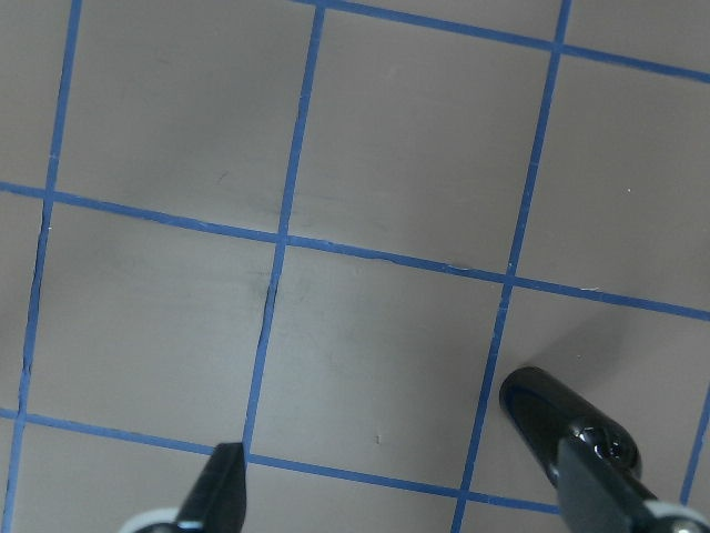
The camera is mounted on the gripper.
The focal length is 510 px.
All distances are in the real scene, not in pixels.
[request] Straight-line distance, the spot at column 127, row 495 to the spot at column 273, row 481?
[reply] Roughly 15.9 cm.
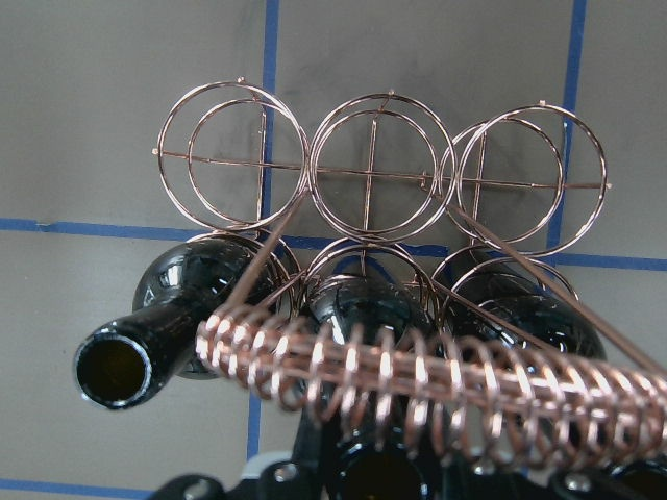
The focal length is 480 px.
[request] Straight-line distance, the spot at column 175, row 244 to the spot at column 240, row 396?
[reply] Roughly 14.2 cm.
